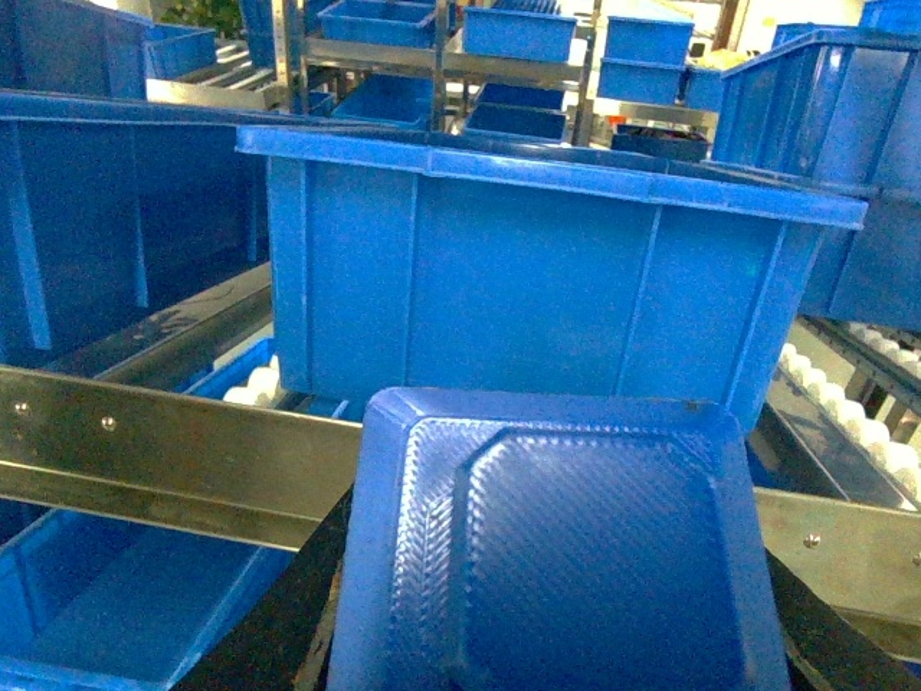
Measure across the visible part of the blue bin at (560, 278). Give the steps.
Physical span: about 30.6 cm
Endpoints: (274, 262), (800, 293)
Span in the image = sqrt((800 - 274)^2 + (293 - 262)^2) = 527 px
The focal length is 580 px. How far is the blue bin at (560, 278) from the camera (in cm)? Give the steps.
Distance from the camera = focal length * physical span / span in the image = 580 * 30.6 / 527 = 33.7 cm
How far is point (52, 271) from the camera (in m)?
0.369
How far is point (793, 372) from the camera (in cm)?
59.4
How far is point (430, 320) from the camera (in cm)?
35.2
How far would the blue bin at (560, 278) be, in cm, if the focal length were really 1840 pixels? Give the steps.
Distance from the camera = focal length * physical span / span in the image = 1840 * 30.6 / 527 = 106.8 cm
